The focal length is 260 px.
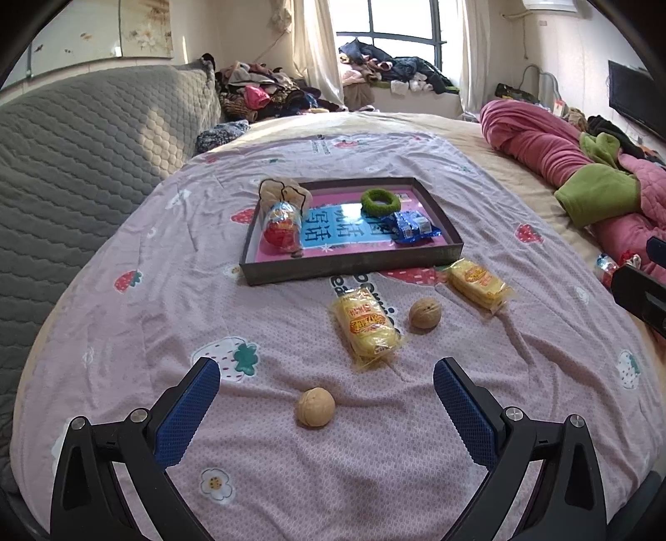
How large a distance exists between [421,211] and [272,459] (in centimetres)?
42.7

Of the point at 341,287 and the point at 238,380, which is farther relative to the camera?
the point at 341,287

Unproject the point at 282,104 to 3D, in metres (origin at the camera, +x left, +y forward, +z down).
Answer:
(0.331, 1.490, -1.294)

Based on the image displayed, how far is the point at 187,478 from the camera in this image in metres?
0.150

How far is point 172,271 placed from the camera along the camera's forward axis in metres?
0.355

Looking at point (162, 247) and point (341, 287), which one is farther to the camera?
point (162, 247)

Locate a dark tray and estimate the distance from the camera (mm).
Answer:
[354,266], 328 mm

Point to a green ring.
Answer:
(380, 202)

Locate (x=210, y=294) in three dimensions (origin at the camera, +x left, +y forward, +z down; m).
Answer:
(0.157, 0.318, 0.012)

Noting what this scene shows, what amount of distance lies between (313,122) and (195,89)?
73.6cm

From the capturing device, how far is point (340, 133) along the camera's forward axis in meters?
0.929

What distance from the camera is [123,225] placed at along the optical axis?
1.536 feet

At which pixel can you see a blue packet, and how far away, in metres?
(412, 227), 0.349 metres

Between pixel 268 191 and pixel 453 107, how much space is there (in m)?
2.980

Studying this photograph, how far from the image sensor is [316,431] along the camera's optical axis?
18.8 centimetres

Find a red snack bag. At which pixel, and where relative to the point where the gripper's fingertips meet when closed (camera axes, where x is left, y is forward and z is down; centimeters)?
[283,227], offset (6.3, 21.6, -11.5)

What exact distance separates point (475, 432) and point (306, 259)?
0.898 feet

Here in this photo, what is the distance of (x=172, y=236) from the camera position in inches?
17.01

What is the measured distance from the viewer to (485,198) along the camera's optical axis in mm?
447

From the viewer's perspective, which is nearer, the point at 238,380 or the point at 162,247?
the point at 238,380

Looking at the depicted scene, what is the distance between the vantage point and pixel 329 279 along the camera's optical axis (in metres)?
0.331

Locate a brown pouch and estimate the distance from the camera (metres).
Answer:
[283,189], 0.422 metres

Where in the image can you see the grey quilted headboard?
(83, 158)
